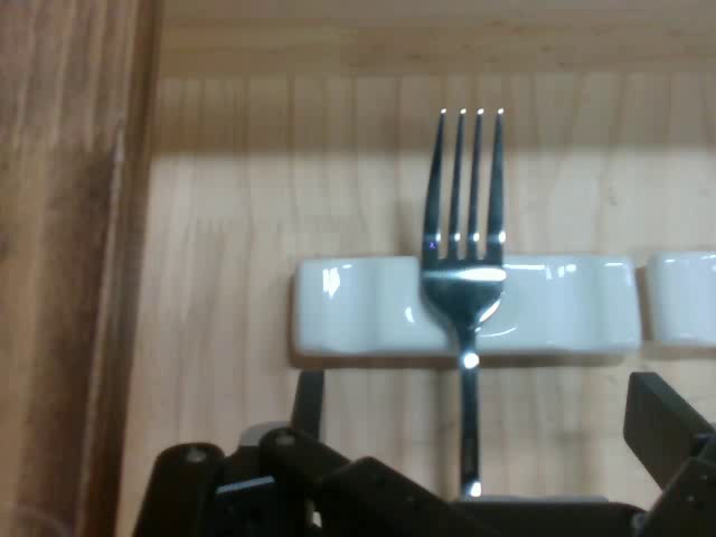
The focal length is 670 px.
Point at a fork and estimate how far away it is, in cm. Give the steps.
Position in the image: (461, 285)
Edges: (429, 303), (498, 303)
Span in pixels = 498 - 429 = 69 px
Actual span ≈ 2.3 cm
Depth = focal length * actual span / span in pixels = 670 * 2.3 / 69 = 22.3 cm
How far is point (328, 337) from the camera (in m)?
0.23
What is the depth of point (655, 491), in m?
0.22
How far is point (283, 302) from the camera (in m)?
0.24
